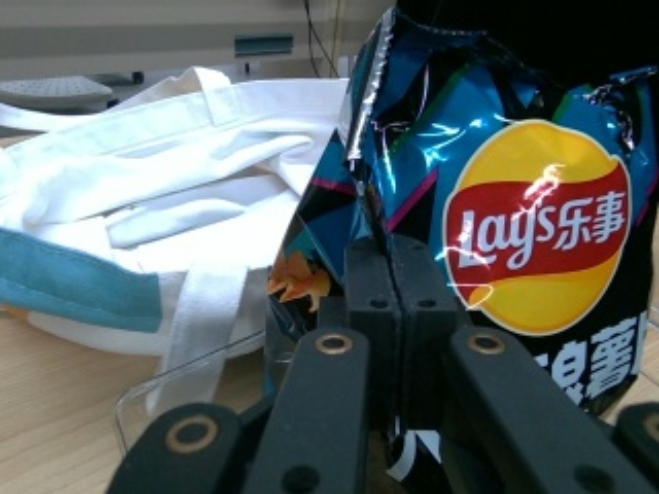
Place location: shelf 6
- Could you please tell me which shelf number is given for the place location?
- The place location is shelf 6.
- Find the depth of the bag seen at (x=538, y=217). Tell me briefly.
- Somewhere near 5.4 inches.
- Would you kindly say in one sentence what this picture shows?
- The picture shows a black gripper at a Lay's snack bag, with a white fabric bag lying beside it on a light wood-look surface.
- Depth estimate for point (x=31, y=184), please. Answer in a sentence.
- I'd estimate 11.5 inches.
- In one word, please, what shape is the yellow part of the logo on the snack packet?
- Oval
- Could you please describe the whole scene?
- A black gripper is closed around the edge of a shiny black and blue Lay's snack bag with a red and yellow logo. To the left, a white fabric bag with a blue-green strip lies on a light wood-look surface. A clear plastic edge and a small orange object are also visible near the gripper, with a pale panel in the background.
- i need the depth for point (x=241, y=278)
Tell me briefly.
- Somewhere near 7.4 inches.
